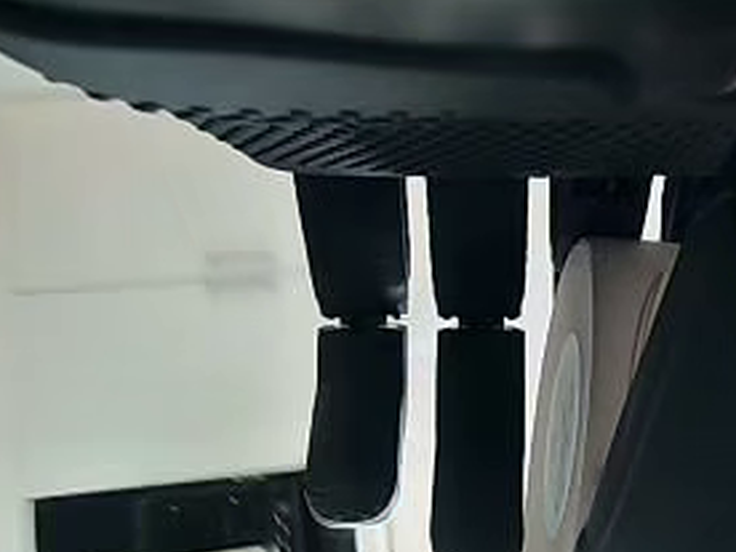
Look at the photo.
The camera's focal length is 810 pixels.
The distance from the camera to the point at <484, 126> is 79 millimeters.
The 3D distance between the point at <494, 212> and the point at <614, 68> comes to 82 millimeters.
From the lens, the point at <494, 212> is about 136 millimeters away.
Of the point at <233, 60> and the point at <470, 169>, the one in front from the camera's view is the point at <233, 60>.
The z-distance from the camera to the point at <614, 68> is 55 millimeters.
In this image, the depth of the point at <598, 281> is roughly 105 millimeters.
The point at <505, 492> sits 142 millimeters from the camera.
